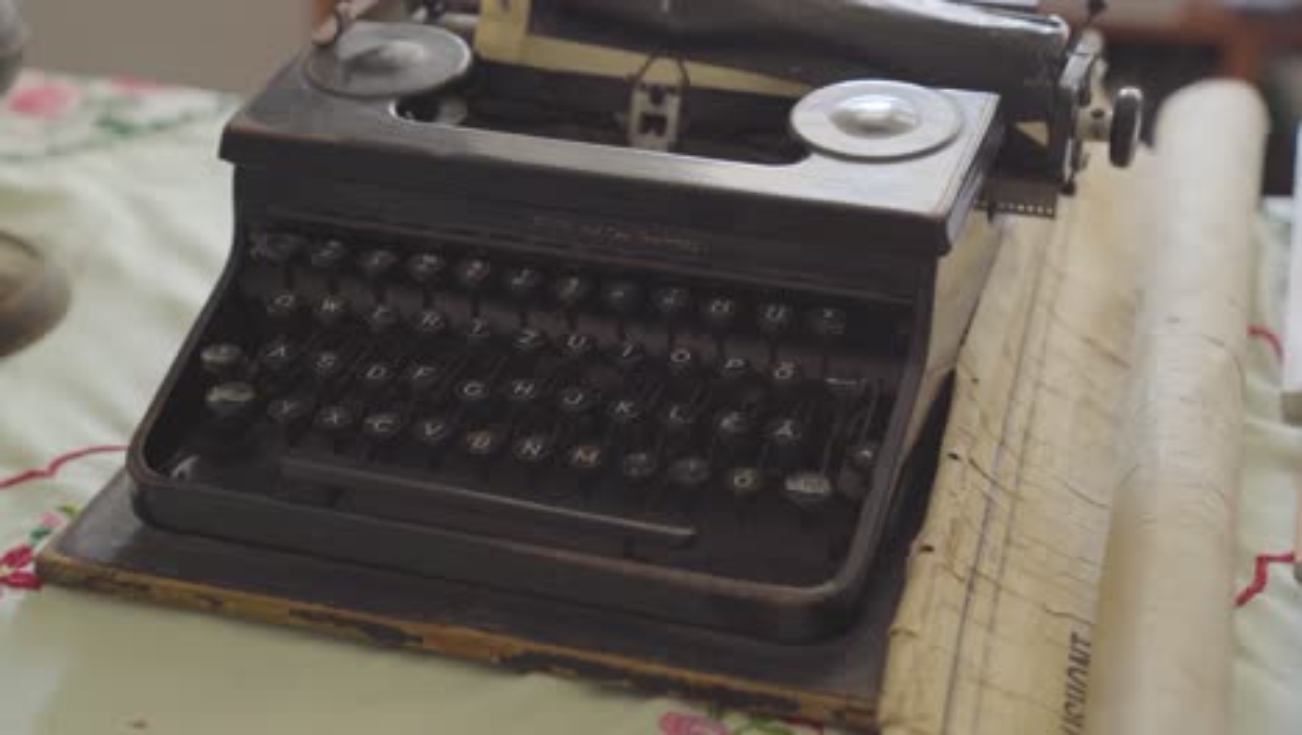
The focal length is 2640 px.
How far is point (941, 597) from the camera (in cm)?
91.4
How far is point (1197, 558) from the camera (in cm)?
90.9
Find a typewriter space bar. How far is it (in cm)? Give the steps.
Location: (482, 502)
Opposite edges: (282, 466), (691, 538)
Size in the image = sqrt((691 - 282)**2 + (538 - 466)**2) = 415 px
Real size ~ 15.1 cm
Depth = focal length * real size / size in the image = 2640 * 15.1 / 415 = 96.1 cm
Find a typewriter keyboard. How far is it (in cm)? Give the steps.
Location: (543, 402)
Opposite edges: (193, 363), (883, 435)
Size in the image = sqrt((883 - 193)**2 + (435 - 363)**2) = 694 px
Real size ~ 25.5 cm
Depth = focal length * real size / size in the image = 2640 * 25.5 / 694 = 97.0 cm
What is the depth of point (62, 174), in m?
1.212
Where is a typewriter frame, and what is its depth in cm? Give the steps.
Location: (638, 187)
Opposite edges: (221, 288), (972, 304)
Size in the image = sqrt((972 - 221)**2 + (304 - 288)**2) = 751 px
Real size ~ 27.1 cm
Depth = focal length * real size / size in the image = 2640 * 27.1 / 751 = 95.3 cm
